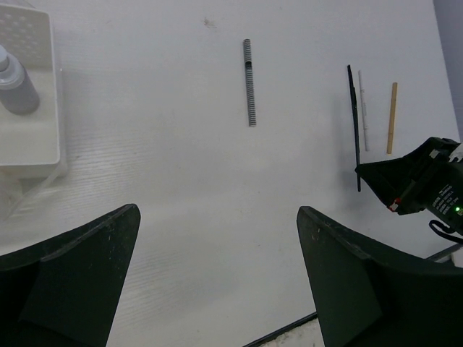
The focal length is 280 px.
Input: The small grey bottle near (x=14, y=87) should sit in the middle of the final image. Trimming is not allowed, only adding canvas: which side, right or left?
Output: Left
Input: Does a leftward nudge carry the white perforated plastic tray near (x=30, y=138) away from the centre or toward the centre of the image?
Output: Away from the centre
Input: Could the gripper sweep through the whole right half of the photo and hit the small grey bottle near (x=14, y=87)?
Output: No
